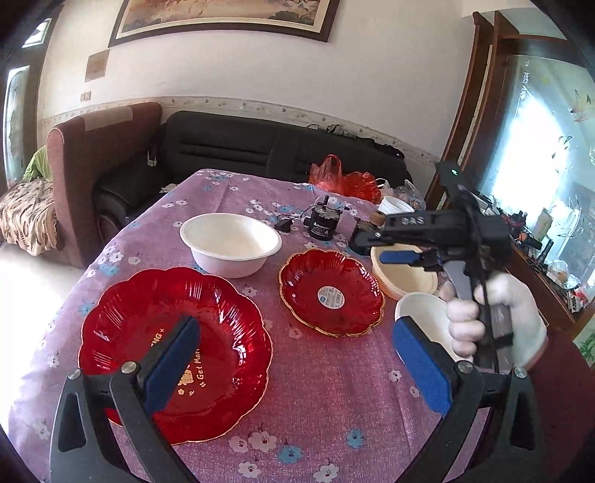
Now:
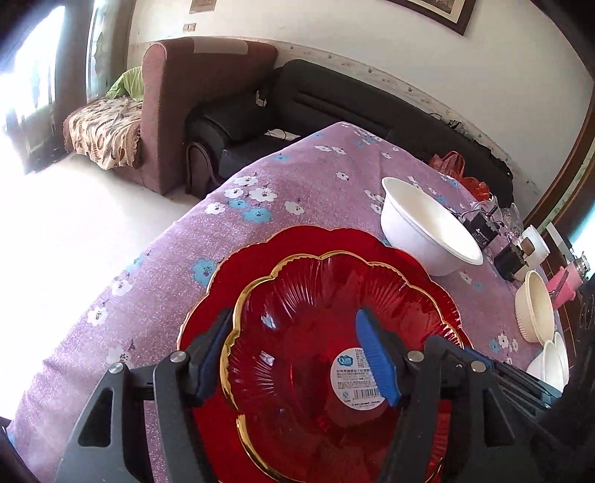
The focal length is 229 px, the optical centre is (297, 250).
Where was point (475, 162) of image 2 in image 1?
[356, 156]
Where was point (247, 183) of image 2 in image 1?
[109, 251]
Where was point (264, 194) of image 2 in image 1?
[117, 256]
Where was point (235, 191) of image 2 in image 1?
[102, 259]
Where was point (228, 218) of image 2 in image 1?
[97, 277]
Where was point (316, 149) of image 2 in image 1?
[161, 208]
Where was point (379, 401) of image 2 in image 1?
hidden
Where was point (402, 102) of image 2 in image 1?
[277, 125]
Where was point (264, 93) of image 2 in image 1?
[153, 153]
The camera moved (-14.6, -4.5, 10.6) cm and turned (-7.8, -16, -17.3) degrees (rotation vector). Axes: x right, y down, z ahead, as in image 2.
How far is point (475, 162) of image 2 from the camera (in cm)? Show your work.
Match in image 1: (356, 156)
Lens distortion: too large to triangulate
Estimated depth: about 102.9 cm
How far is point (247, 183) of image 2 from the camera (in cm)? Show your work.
Match in image 1: (109, 251)
Lens distortion: too large to triangulate
Estimated depth: about 23.9 cm
